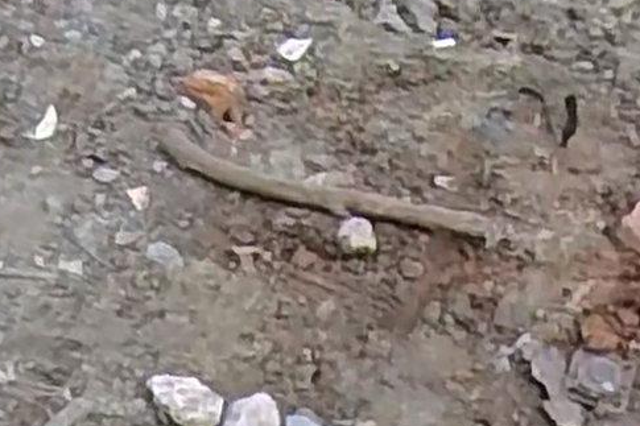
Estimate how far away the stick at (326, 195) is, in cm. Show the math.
Opposite edges: (160, 145), (489, 238)
Actual size ≈ 23.5 cm
Apparent size = √((489 − 160)² + (238 − 145)²) = 342 px
Focal length ≈ 1010 px
Depth = focal length × actual size / apparent size = 1010 × 23.5 / 342 = 69.4 cm
